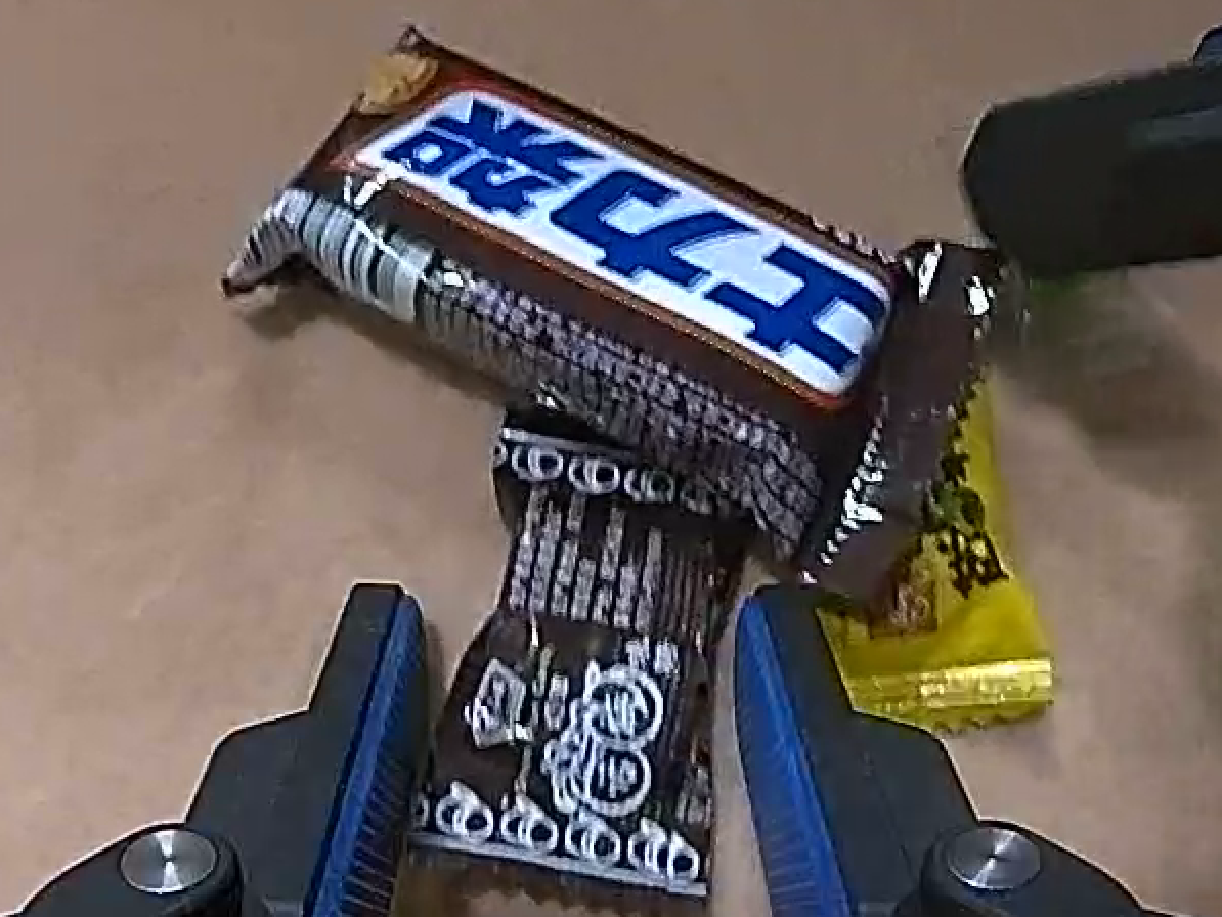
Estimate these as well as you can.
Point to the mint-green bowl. mint-green bowl not found
Point to the yellow packet. <946, 578>
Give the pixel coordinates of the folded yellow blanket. not in this picture
Find a small dark brown wrapper. Give the pixel, then the depth in inches. <596, 699>, 5 inches
Find the blue-and-white label. Give the pixel, then the depth in inches. <629, 232>, 5 inches
